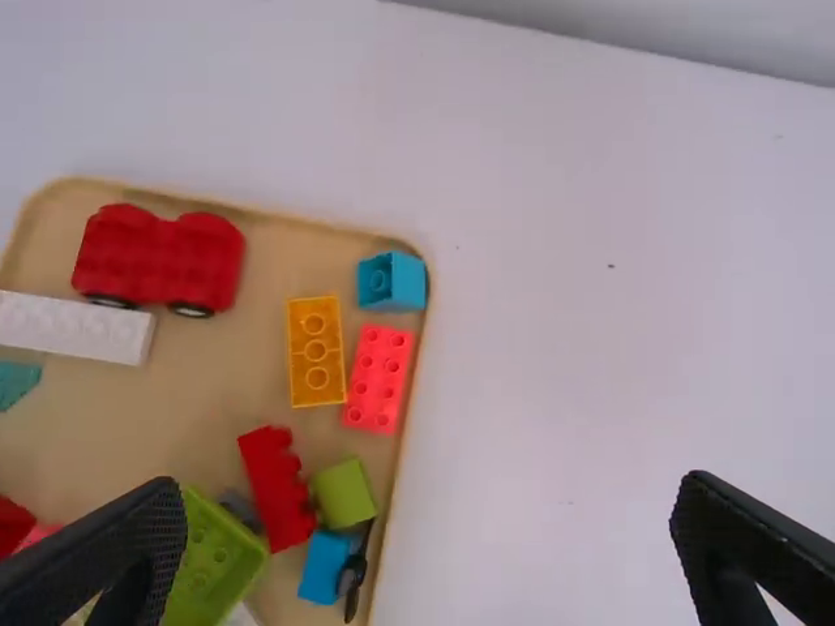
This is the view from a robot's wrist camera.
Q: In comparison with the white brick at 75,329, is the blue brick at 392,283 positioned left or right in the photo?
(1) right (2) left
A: 1
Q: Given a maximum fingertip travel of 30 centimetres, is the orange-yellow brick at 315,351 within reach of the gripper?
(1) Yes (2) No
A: 1
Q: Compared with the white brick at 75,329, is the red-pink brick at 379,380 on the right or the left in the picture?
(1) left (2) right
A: 2
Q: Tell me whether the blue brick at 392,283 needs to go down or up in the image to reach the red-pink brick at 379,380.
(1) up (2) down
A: 2
